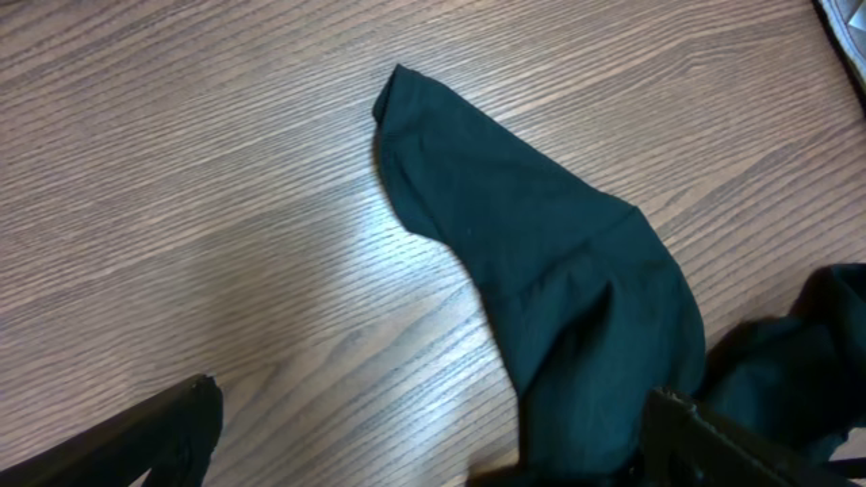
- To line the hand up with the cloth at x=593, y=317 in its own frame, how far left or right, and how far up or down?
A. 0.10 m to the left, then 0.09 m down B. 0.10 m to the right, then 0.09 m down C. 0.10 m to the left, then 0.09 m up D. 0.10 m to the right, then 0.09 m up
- B.
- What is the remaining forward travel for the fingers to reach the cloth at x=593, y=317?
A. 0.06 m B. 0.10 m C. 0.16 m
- C.
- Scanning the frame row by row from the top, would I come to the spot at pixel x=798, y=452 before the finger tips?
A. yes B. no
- B.
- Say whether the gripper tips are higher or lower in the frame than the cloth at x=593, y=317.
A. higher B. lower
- B.
